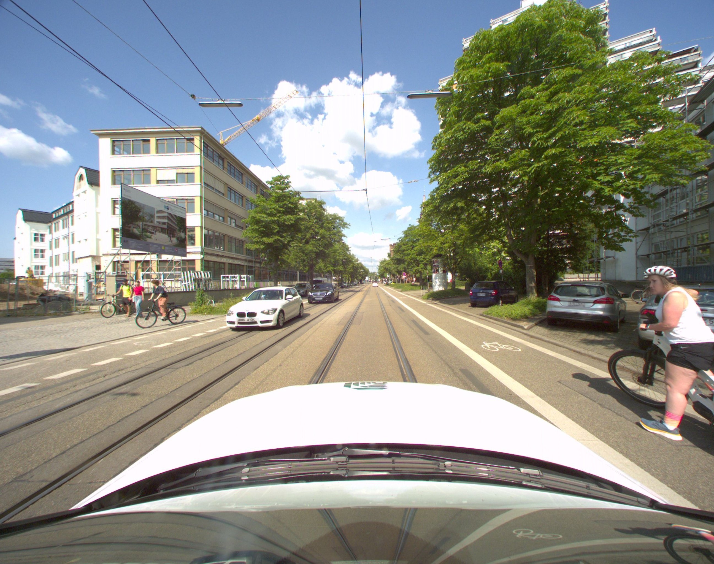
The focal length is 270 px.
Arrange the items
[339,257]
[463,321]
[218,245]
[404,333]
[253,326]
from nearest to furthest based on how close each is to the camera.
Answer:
1. [404,333]
2. [253,326]
3. [463,321]
4. [218,245]
5. [339,257]

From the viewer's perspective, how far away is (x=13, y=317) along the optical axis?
13314 millimetres

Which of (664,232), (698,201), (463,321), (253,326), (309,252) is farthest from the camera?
(309,252)

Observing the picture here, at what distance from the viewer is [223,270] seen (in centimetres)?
3975

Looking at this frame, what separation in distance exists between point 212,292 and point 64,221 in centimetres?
6973

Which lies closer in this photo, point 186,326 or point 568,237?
point 186,326

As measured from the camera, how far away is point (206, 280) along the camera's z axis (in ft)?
76.7

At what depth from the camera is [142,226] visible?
15.6 meters

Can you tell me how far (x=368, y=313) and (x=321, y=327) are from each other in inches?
160

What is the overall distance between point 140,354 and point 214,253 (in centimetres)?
3497

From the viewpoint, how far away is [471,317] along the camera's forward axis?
1144 cm

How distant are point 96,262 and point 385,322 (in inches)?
2140

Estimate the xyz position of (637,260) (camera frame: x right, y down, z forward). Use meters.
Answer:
(22.40, -1.58, 21.69)

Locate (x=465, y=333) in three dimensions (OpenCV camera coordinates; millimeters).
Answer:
(3010, 1525, 7775)

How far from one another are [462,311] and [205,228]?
114 feet

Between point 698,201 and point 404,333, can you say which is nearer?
point 404,333

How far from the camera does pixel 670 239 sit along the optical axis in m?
17.1

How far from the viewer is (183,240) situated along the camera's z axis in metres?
19.0

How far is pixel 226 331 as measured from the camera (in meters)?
8.62

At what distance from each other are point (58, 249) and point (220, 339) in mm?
88487

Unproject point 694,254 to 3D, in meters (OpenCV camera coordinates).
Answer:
(20.60, -1.57, 16.54)

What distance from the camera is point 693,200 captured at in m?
16.6
